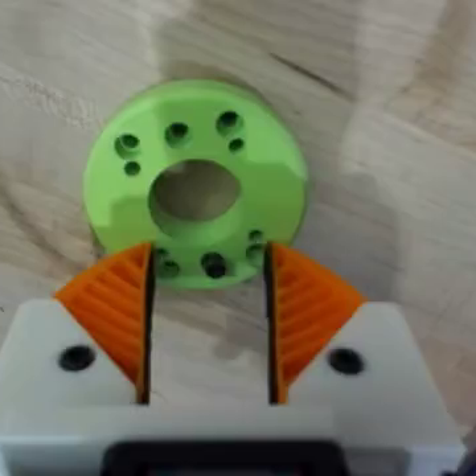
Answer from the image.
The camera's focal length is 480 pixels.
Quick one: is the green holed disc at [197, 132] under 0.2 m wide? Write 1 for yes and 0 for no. 1
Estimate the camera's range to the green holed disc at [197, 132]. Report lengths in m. Roughly 0.175 m.
